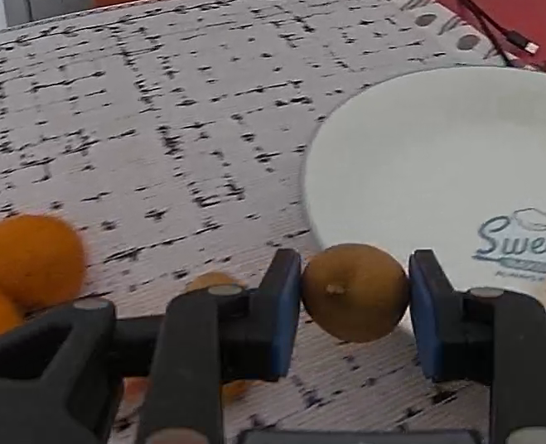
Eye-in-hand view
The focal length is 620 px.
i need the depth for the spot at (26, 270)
223 mm.
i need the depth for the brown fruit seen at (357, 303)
133 mm.
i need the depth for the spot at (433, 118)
301 mm.
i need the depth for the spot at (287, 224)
282 mm.
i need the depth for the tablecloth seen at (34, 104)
356 mm.
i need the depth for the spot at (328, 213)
237 mm.
